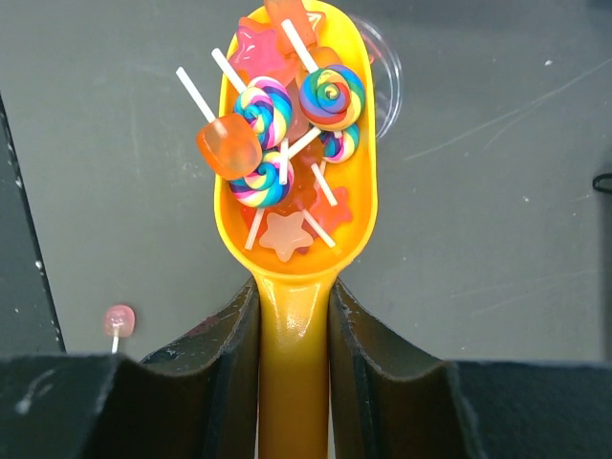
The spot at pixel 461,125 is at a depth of 30 centimeters.
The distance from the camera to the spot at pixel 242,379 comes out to 8 centimeters.
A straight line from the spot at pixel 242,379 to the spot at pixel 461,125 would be 28 centimeters long.
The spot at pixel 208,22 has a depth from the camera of 25 centimeters.
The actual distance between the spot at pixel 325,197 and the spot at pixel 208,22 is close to 18 centimeters.
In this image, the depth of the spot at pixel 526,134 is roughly 31 centimeters.
